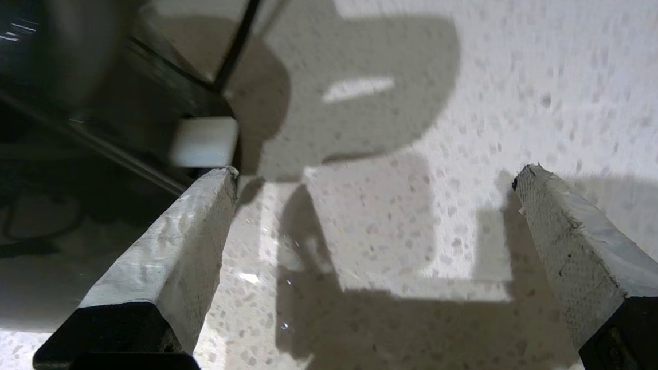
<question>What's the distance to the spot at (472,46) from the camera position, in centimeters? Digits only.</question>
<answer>18</answer>
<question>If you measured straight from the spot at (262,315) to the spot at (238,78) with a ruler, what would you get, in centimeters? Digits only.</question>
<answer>13</answer>
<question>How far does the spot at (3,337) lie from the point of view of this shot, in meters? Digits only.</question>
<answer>0.19</answer>
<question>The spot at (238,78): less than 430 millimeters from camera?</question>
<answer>Yes.</answer>
